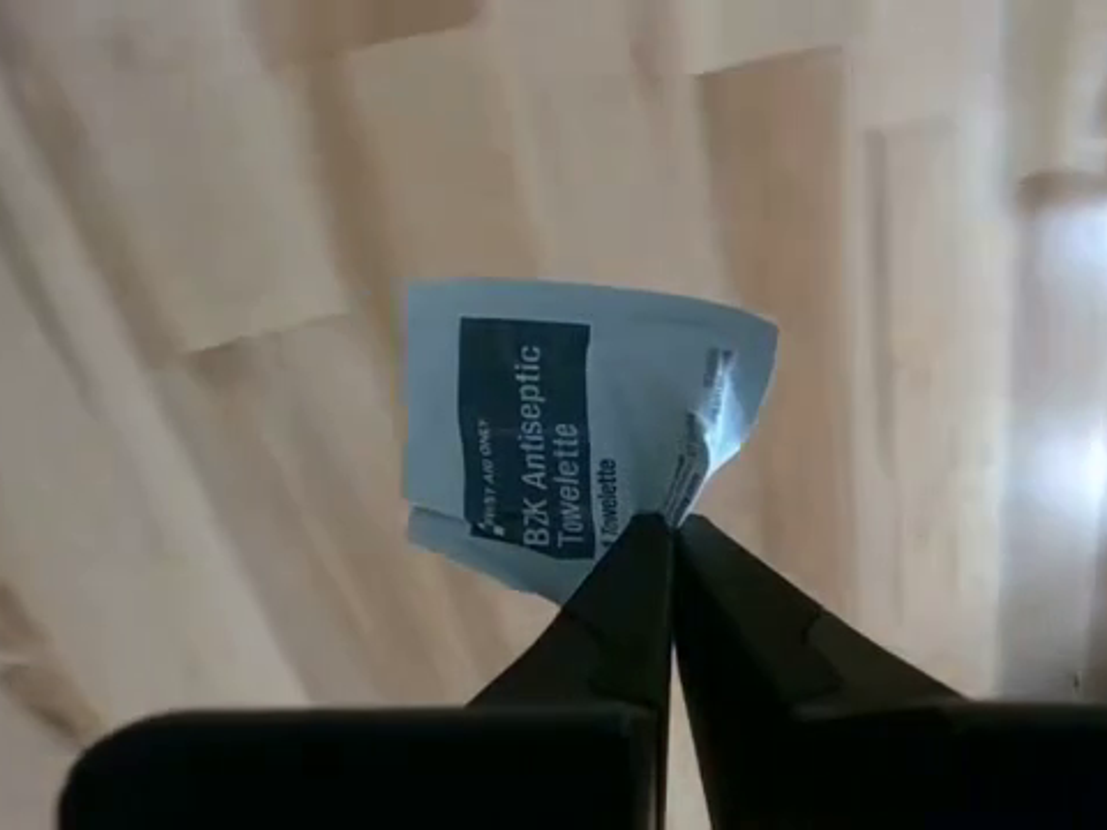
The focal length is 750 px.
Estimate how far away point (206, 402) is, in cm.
16.4
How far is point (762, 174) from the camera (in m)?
0.18
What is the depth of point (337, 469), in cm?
17.9
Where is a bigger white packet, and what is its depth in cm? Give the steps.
Pixel: (584, 388)
Edge pixels: (408, 427), (727, 459)
Size in the image = sqrt((727 - 408)^2 + (459 - 427)^2) = 321 px
True size: about 4.9 cm
Distance = focal length * true size / size in the image = 750 * 4.9 / 321 = 11.4 cm
